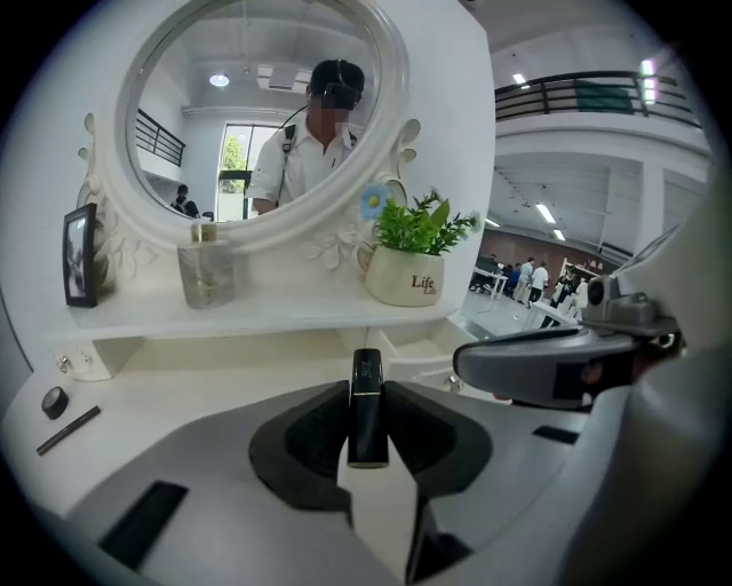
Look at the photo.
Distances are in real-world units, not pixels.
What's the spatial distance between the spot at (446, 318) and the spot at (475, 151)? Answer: About 496 mm.
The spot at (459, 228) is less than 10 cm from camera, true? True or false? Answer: False.
